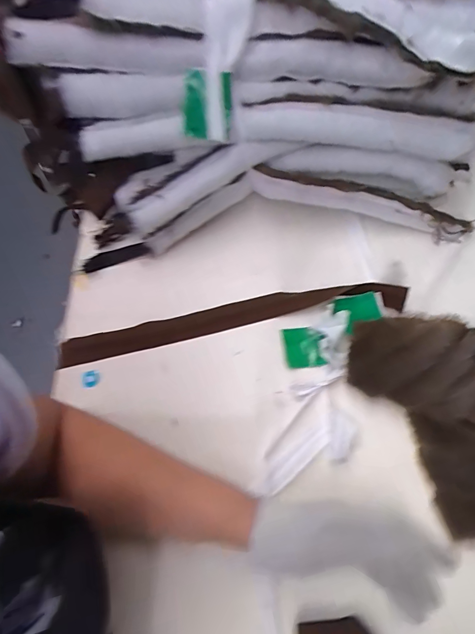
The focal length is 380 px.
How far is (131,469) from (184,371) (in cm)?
11.4

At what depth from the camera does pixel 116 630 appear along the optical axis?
1.128 feet

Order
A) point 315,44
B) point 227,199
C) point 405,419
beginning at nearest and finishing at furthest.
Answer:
point 315,44
point 405,419
point 227,199

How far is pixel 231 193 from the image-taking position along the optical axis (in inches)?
17.27

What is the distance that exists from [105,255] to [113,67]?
19.3cm

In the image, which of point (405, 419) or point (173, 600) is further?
point (405, 419)

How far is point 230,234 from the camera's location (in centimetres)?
46.4

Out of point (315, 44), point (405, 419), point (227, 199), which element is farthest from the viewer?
point (227, 199)

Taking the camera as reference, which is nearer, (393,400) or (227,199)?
(393,400)

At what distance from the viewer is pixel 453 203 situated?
0.494 metres

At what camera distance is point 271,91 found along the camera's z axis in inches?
14.96

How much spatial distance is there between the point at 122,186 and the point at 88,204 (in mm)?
59

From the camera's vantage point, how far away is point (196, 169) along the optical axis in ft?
1.365

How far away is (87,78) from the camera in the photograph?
387 mm

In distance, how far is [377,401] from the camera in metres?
0.399

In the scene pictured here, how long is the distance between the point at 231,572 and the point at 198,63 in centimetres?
48.0

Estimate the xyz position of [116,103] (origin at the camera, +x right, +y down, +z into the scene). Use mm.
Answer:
(-124, -217, 390)

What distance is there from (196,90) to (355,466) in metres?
0.408

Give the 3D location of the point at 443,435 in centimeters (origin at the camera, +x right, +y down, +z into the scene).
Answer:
(20.9, 12.0, 38.9)

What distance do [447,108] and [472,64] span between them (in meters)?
0.074

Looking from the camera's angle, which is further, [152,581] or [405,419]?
[405,419]

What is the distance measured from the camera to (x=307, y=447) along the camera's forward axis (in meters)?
0.392

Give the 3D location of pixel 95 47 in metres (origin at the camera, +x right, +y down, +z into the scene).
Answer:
(-0.135, -0.256, 0.365)
